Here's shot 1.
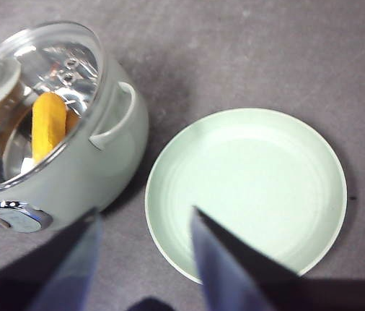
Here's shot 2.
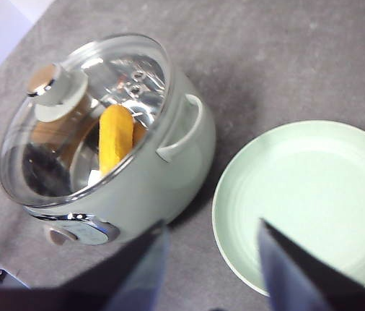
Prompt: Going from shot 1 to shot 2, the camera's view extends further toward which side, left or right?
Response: Left.

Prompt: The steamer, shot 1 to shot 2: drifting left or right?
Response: Right.

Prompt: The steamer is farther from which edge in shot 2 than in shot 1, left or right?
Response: Left.

